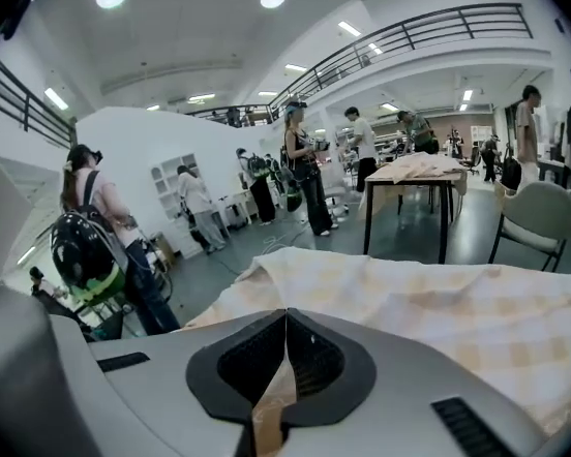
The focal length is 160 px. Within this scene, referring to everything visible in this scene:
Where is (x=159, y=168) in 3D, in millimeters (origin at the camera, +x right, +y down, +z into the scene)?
(-2486, -1218, 2513)

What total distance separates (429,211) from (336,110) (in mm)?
4040

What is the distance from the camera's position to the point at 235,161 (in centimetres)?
355.2

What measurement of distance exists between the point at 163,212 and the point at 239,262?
2080 millimetres

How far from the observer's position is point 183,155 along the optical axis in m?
2.772

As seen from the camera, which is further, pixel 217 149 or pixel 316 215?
pixel 217 149

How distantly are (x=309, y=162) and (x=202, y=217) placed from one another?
76.62 inches

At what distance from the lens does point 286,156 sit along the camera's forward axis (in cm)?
169.6

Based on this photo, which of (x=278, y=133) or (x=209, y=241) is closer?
(x=209, y=241)

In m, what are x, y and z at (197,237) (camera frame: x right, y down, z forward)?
(-1.742, 0.164, 2.833)

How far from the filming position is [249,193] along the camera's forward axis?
137.21 inches

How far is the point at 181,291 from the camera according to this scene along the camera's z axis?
1.732 metres

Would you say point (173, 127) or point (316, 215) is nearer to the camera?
point (316, 215)

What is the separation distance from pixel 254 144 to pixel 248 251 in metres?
3.083

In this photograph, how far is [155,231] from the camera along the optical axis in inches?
102.28

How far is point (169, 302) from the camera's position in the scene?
5.093 ft

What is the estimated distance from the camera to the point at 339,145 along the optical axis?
4.212 metres

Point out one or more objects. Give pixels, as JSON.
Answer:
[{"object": "gallery railing", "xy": [436, 23]}]
